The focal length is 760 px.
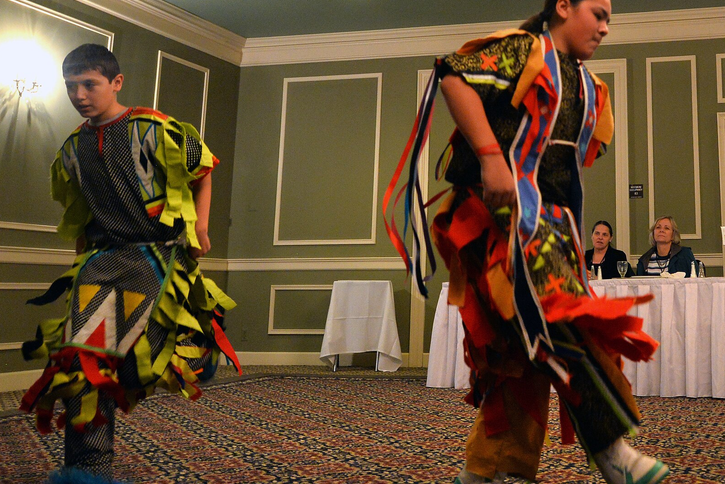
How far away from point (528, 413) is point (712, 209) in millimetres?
5563

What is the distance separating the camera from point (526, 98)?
1.53m

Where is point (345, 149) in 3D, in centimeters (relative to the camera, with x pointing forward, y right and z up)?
(719, -16, 87)

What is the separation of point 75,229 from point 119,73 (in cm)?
45

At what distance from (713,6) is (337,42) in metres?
3.26

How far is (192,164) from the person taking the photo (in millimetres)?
2015

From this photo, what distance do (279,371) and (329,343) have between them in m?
0.49

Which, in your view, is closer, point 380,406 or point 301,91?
point 380,406

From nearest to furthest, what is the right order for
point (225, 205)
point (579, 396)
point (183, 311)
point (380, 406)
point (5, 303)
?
point (579, 396)
point (183, 311)
point (380, 406)
point (5, 303)
point (225, 205)

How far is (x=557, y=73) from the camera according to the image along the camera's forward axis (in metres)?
1.57

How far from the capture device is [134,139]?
197cm

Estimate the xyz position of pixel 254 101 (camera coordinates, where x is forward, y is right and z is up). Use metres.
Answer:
(7.42, -1.06, 1.37)

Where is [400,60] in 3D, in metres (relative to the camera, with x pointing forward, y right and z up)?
(7.20, 0.35, 1.71)

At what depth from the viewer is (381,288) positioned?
6.57 meters

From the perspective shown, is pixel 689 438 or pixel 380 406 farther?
pixel 380 406

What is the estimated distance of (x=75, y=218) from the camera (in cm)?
209

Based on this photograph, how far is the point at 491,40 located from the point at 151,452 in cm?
187

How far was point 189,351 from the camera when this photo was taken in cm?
197

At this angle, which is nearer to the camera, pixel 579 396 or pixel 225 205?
pixel 579 396

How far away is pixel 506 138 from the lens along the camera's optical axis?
5.09ft

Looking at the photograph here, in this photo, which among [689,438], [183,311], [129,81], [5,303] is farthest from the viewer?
[129,81]

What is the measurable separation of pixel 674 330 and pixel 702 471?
238cm

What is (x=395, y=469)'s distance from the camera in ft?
7.94
